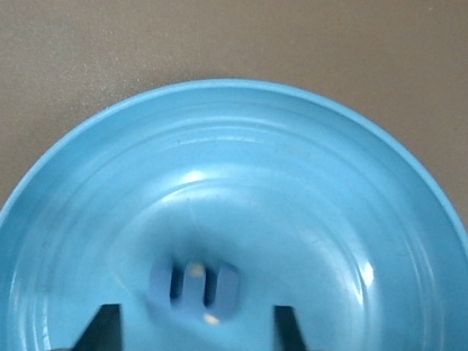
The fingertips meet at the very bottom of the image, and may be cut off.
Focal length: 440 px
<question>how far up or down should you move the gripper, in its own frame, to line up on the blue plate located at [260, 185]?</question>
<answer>Up: 2.3 in</answer>
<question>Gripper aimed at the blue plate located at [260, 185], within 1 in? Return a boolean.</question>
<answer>False</answer>
